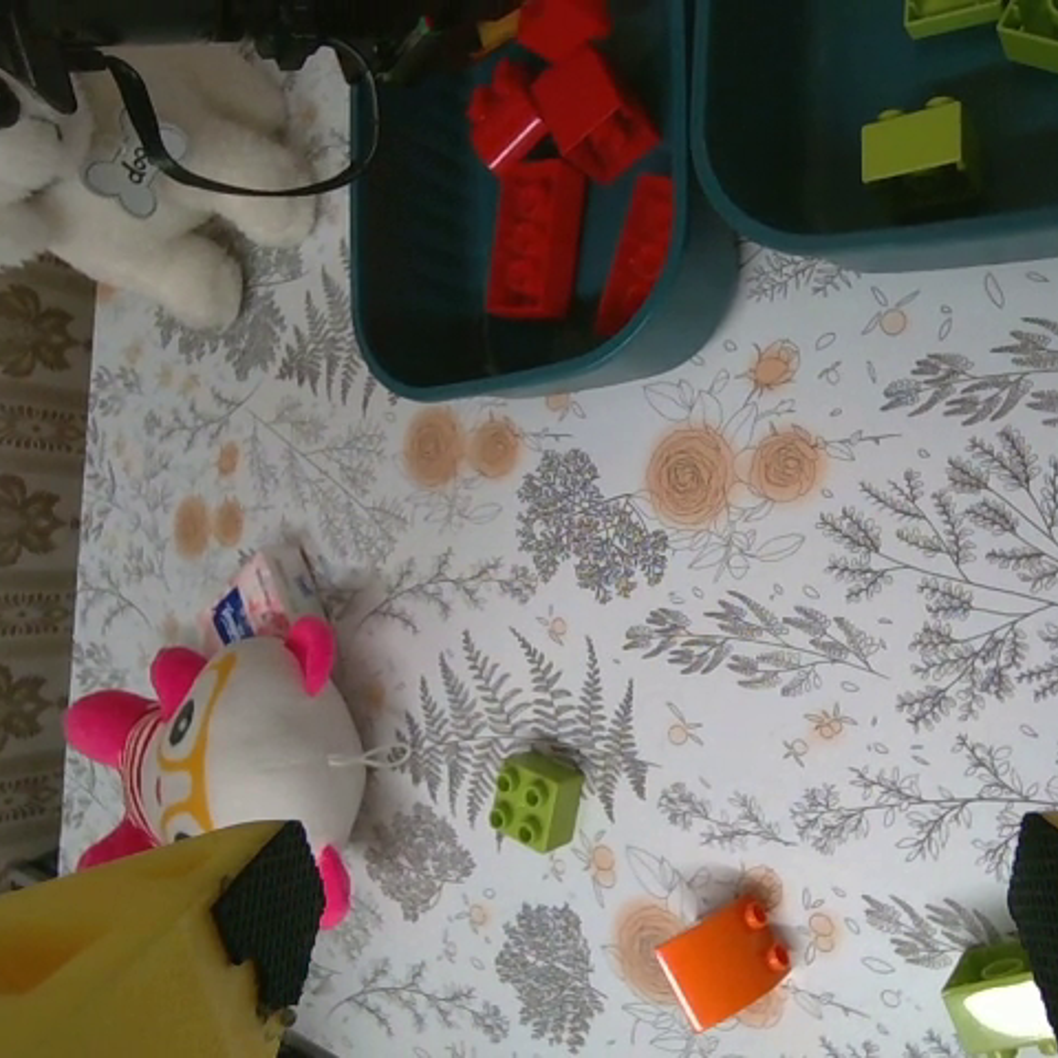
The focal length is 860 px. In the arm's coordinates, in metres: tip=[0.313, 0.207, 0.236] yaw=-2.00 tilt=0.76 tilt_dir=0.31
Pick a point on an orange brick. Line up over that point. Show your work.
Orange brick: pixel (721, 962)
Spot straight below the gripper: (1029, 687)
Gap right in the picture ≈ -0.104 m
Gap up in the picture ≈ -0.098 m
Picture right, in the arm's axes = (cos(yaw), sin(yaw)) = (cos(-2.00), sin(-2.00)) = (-0.416, -0.909)
Picture up, in the arm's axes = (-sin(yaw), cos(yaw)) = (0.909, -0.416)
Move = gap right × picture right + gap up × picture up = -0.104 × (-0.416, -0.909) + (-0.098) × (0.909, -0.416) = (-0.046, 0.135) m
Target = tip + move = (0.313, 0.207) + (-0.046, 0.135) = (0.267, 0.342) m
Length of the move = √((-0.046)² + 0.135²) = 0.143 m
Lined up already (within 0.02 m)? 0.143 ≥ 0.02, so no
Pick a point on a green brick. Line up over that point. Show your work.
Green brick: pixel (536, 796)
Spot straight below the gripper: (1029, 687)
Gap right in the picture ≈ -0.192 m
Gap up in the picture ≈ -0.049 m
Picture right, in the arm's axes = (cos(yaw), sin(yaw)) = (cos(-2.00), sin(-2.00)) = (-0.416, -0.909)
Picture up, in the arm's axes = (-sin(yaw), cos(yaw)) = (0.909, -0.416)
Move = gap right × picture right + gap up × picture up = -0.192 × (-0.416, -0.909) + (-0.049) × (0.909, -0.416) = (0.035, 0.195) m
Target = tip + move = (0.313, 0.207) + (0.035, 0.195) = (0.348, 0.402) m
Length of the move = √(0.035² + 0.195²) = 0.198 m
Lined up already (within 0.02 m)? 0.198 ≥ 0.02, so no
